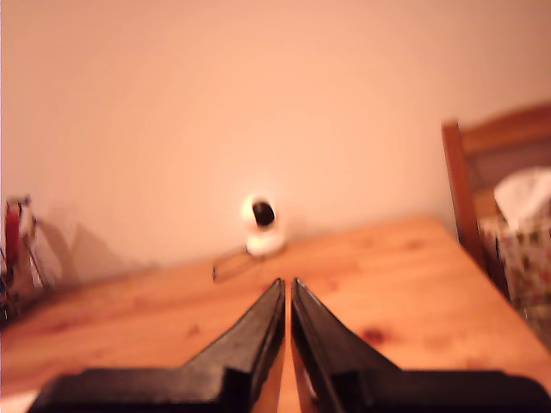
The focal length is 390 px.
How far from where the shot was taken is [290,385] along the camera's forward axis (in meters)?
0.395

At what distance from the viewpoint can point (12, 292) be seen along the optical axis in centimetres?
83.5

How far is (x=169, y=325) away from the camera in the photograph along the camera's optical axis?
23.33 inches

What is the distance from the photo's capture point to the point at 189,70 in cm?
73.7

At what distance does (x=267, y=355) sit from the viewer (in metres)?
0.088

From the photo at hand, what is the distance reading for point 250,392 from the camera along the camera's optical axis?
71 millimetres

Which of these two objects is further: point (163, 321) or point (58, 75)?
point (58, 75)

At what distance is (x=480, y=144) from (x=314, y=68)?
12.41 inches

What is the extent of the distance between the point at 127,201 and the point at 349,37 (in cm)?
54.5

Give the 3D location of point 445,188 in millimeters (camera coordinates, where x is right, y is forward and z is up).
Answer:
(319, 760, 36)

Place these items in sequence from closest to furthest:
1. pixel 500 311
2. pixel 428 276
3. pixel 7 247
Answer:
1. pixel 500 311
2. pixel 428 276
3. pixel 7 247

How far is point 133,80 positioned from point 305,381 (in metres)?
0.767

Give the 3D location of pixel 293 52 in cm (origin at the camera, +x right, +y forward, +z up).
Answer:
(2.3, 71.0, 28.0)

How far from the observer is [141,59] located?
739 mm

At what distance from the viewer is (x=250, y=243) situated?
2.568 ft

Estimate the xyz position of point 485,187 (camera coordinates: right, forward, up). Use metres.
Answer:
(0.351, 0.677, 0.033)

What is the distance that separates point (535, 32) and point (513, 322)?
1.743 ft

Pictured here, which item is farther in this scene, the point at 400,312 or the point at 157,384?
the point at 400,312

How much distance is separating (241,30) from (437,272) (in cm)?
52.6

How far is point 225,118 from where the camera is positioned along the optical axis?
2.480ft

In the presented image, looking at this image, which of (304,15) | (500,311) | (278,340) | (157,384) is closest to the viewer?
(157,384)

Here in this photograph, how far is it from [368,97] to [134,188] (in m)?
0.501
